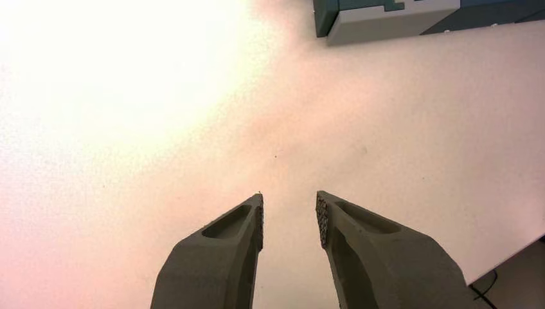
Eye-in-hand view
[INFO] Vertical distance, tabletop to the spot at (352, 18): 8.1 cm.
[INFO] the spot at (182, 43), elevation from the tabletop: 0.0 cm.
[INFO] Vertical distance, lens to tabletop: 33.1 cm.
